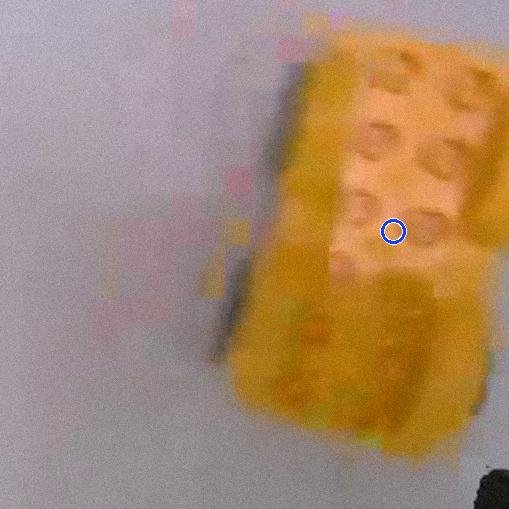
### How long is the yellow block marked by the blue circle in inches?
Roughly 3.2 inches

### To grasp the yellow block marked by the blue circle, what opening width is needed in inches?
Roughly 1.8 inches

